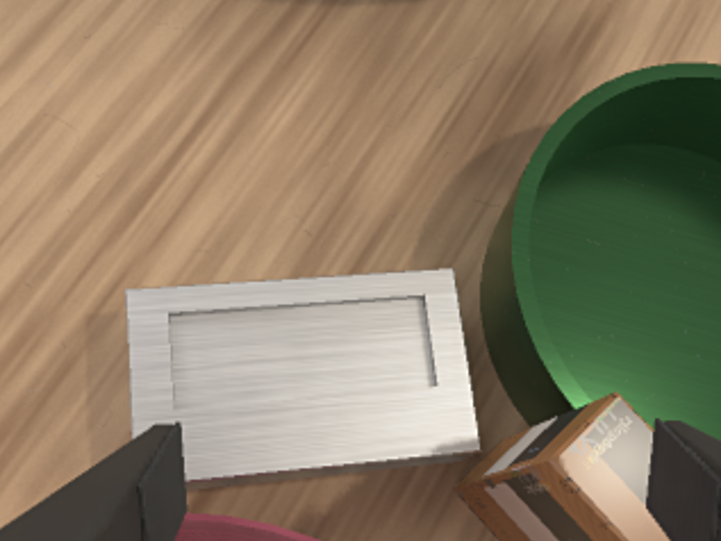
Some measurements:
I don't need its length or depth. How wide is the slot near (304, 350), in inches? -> 1.0
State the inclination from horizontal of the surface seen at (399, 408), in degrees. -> 0
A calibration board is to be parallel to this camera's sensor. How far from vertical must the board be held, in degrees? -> 69
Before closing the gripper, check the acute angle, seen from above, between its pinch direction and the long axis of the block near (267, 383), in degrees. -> 6
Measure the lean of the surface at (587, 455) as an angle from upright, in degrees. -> 90
